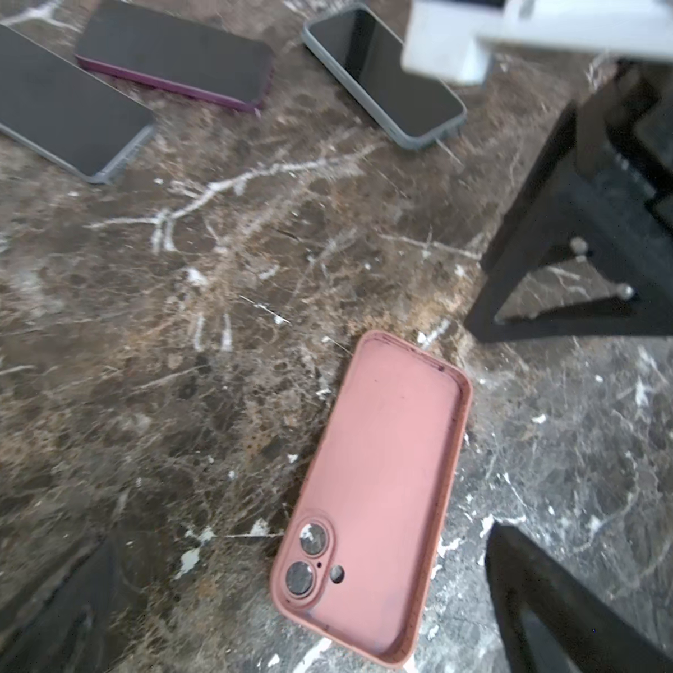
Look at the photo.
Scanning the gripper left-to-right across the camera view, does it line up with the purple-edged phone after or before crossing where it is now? Before
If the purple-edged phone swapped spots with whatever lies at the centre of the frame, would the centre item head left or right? Left
